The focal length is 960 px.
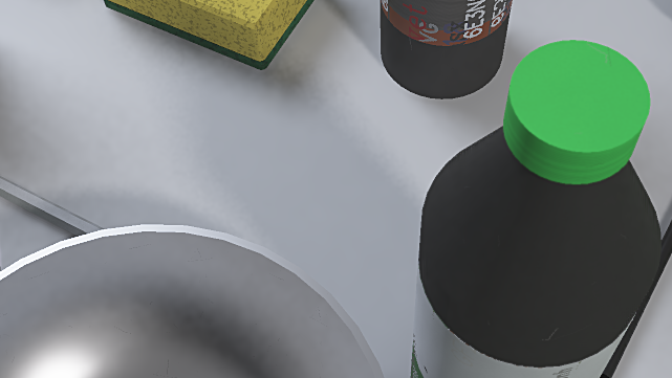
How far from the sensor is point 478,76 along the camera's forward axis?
0.447 meters

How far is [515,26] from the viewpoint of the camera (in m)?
0.475

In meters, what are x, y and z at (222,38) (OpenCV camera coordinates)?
(-0.055, -0.073, 0.460)

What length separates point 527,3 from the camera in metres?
0.483

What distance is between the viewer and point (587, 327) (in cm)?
24.2

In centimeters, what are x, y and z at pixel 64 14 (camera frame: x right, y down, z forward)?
(-14.0, -9.0, 49.2)

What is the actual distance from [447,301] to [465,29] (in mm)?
188

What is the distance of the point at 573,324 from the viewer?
24.0cm

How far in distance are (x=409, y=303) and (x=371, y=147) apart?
0.080 meters

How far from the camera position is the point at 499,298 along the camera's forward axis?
9.45 inches

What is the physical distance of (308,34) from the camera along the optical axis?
47.9cm

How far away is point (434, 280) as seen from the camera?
256 millimetres

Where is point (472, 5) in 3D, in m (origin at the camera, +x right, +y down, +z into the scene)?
(0.057, -0.077, 0.399)

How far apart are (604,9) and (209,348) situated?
25.9 centimetres

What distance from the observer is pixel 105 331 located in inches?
15.00
